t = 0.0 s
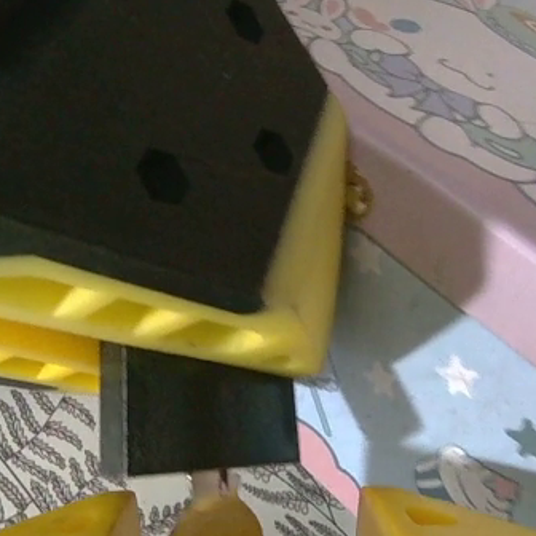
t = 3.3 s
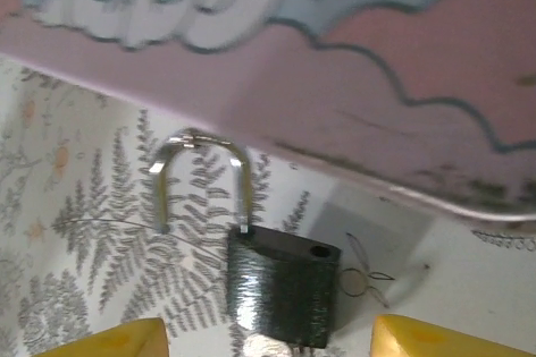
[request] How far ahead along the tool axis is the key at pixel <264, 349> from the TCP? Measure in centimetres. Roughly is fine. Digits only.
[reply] 3
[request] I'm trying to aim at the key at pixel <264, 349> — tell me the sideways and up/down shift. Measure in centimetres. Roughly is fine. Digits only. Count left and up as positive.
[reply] 0, -4
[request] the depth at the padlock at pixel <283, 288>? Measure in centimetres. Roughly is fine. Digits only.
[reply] 12
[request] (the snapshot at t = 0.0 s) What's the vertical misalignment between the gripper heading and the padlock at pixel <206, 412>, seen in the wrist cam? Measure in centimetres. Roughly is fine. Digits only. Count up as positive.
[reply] 2
